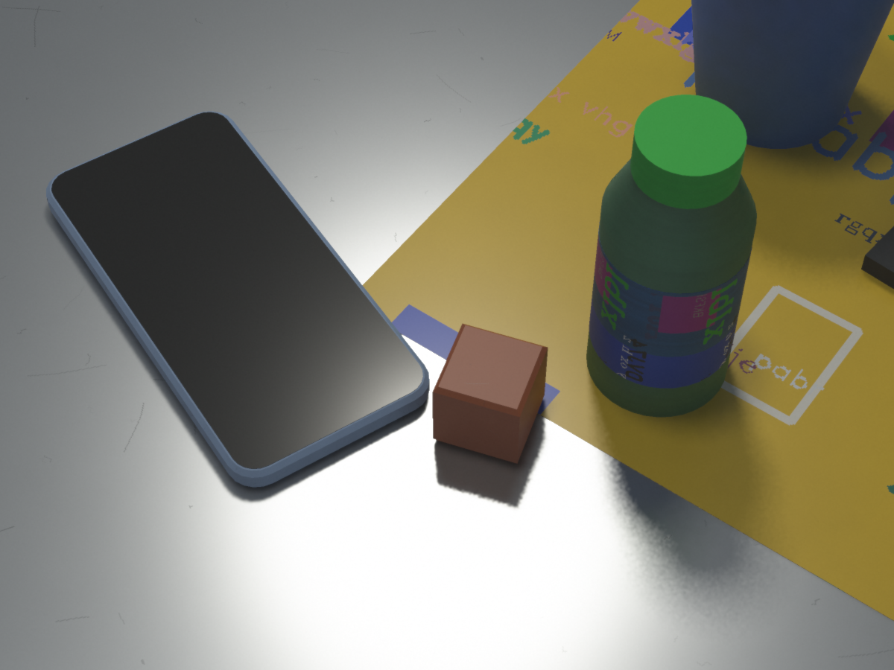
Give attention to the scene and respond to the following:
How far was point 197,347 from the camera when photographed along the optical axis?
1.880 feet

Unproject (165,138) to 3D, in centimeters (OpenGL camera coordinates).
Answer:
(-9.4, 6.6, -62.7)

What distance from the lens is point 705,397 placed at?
1.858ft

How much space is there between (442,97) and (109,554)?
207mm

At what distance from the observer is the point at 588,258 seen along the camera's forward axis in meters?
0.605

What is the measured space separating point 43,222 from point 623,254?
20.5cm

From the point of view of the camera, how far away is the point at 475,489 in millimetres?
552

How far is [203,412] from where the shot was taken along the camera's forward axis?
0.558 m

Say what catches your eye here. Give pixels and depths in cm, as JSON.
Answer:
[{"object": "phone", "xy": [237, 298], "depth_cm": 58.5}, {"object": "bottle", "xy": [672, 260], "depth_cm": 51.1}]

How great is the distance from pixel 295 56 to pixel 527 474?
0.192 meters

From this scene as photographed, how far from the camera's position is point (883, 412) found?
0.568 meters

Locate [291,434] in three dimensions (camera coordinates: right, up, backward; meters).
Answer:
(-0.046, -0.029, -0.553)

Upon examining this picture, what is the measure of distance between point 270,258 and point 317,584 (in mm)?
115

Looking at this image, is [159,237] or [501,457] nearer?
[501,457]

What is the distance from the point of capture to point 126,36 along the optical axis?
66.8cm

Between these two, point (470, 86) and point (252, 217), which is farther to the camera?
point (470, 86)

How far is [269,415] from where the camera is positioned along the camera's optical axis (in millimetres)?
557

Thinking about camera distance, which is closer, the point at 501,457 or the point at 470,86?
the point at 501,457
